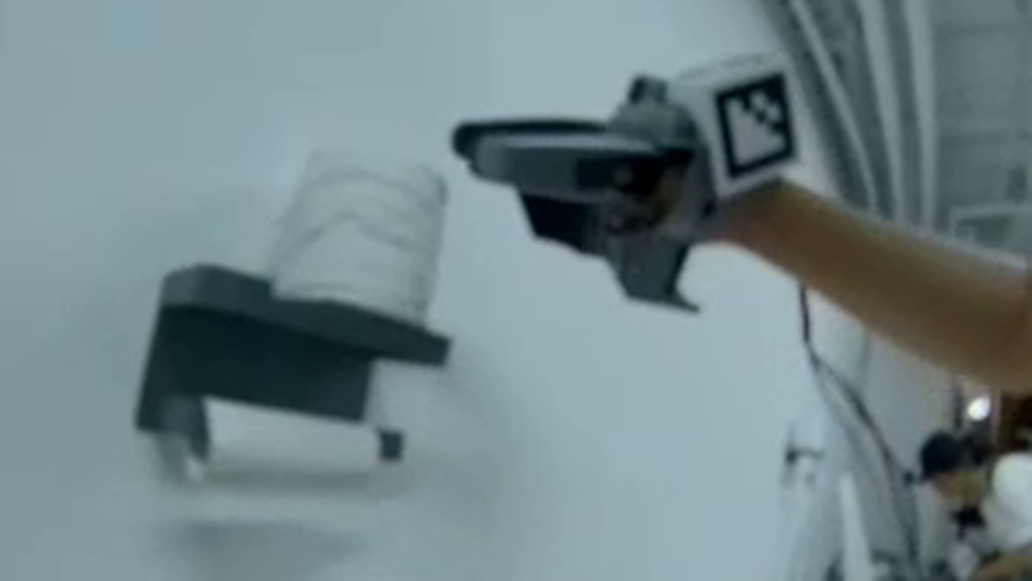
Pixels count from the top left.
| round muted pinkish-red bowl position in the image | Not in the image. |
| true width of the roll seen at <365, 239> | 0.101 m. |
